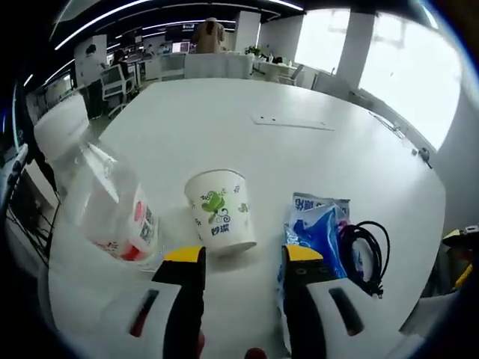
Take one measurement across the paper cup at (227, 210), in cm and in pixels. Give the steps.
Actual size ≈ 5.7 cm
Opposite edges: (193, 217), (249, 207)
Size in pixels = √((249 - 193)² + (217 - 207)²) = 57 px
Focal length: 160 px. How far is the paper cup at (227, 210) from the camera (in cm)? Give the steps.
Depth = focal length × actual size / size in pixels = 160 × 5.7 / 57 = 16.0 cm
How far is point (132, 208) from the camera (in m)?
0.07
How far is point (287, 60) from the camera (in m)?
2.94
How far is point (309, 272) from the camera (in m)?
0.07
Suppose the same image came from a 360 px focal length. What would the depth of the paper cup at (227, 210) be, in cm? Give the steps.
Depth = focal length × actual size / size in pixels = 360 × 5.7 / 57 = 36.0 cm
